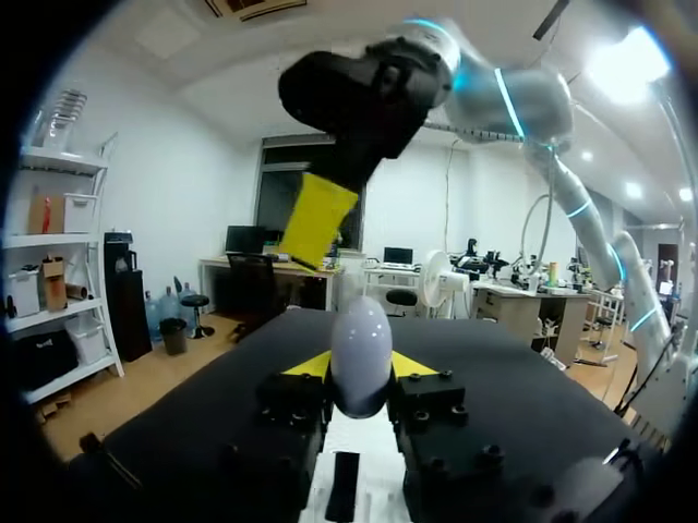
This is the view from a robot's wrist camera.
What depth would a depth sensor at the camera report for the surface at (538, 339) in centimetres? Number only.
133

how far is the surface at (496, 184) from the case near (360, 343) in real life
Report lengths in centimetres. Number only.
331

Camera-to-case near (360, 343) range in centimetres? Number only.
8

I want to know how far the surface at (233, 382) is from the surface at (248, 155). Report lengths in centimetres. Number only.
360

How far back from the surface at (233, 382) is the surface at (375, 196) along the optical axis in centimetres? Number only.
261

